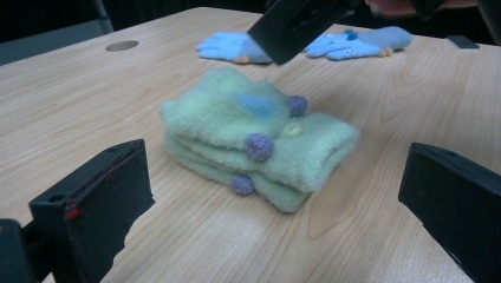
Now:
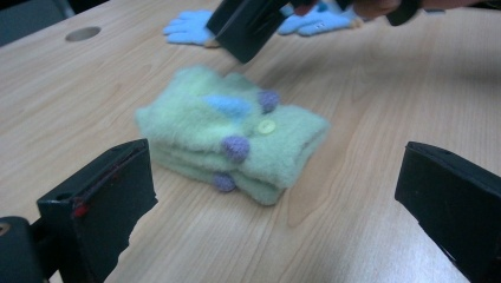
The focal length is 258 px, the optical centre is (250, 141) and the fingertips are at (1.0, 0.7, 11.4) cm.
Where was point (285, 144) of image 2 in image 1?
[312, 146]
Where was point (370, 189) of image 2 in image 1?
[401, 208]
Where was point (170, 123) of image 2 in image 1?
[195, 115]
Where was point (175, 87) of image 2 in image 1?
[203, 85]
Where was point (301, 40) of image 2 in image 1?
[330, 63]
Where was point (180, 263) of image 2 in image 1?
[186, 263]
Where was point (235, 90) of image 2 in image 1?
[264, 93]
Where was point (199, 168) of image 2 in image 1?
[218, 166]
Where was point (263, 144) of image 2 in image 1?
[289, 146]
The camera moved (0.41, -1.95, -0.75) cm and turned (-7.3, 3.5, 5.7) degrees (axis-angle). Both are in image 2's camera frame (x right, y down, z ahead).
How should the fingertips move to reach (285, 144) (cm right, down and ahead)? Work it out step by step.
Match in image 1: (312, 146)
Lens distortion: small
With the camera's turn undone = (312, 146) rotated by (7.3, -3.5, -5.7) degrees = (294, 108)
Parallax in y = 108 - 144 = -36 px
Pixels from centre = 108 - 141 = -33 px
Depth = (focal length · move down - pixels from centre · move ahead) / parallax = (258 · (-1.95) - (-33) · (-0.75)) / (-36) = (-503.1 - 24.75) / (-36) = -527.85 / (-36) = 14.7 cm
Right of the camera = (x - centre x) · depth / focal length = (285 - 250) · 14.7 / 258 = 2.0 cm
Down from the camera = (y - centre y) · depth / focal length = (144 - 141) · 14.7 / 258 = 0.2 cm
Offset = (right, down, depth) - fingertips = (2.0, 0.2, 14.7) - (1.0, 0.7, 11.4) = (1.0, -0.5, 3.3) cm
Would closing now pinch that exact spot? no
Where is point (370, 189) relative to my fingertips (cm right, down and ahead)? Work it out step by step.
Match in image 1: (401, 208)
Lens distortion: small
With the camera's turn undone = (401, 208) rotated by (7.3, -3.5, -5.7) degrees = (382, 159)
Parallax in y = 159 - 189 = -30 px
Pixels from centre = 159 - 141 = 18 px
Depth = (focal length · move down - pixels from centre · move ahead) / parallax = (258 · (-1.95) - 18 · (-0.75)) / (-30) = (-503.1 - (-13.5)) / (-30) = -489.6 / (-30) = 16.3 cm
Right of the camera = (x - centre x) · depth / focal length = (370 - 250) · 16.3 / 258 = 7.6 cm
Down from the camera = (y - centre y) · depth / focal length = (189 - 141) · 16.3 / 258 = 3.0 cm
Offset = (right, down, depth) - fingertips = (7.6, 3.0, 16.3) - (1.0, 0.7, 11.4) = (6.6, 2.3, 4.9) cm
Would closing now pinch that exact spot? no
